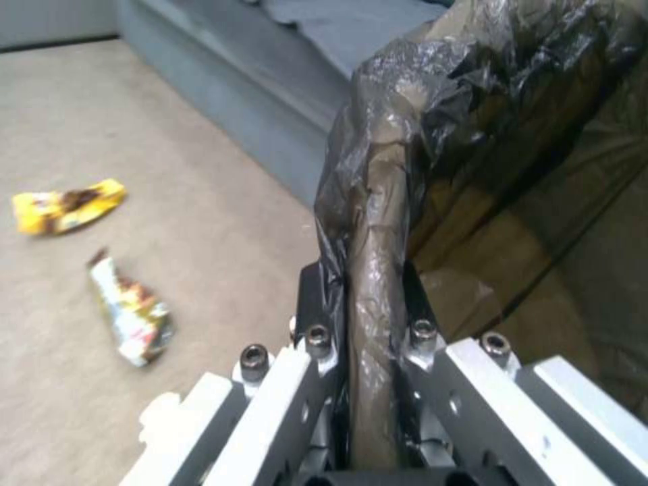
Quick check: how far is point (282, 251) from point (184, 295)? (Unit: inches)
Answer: about 8.0 inches
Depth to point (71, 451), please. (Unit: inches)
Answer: about 15.6 inches
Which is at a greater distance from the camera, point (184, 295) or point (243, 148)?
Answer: point (243, 148)
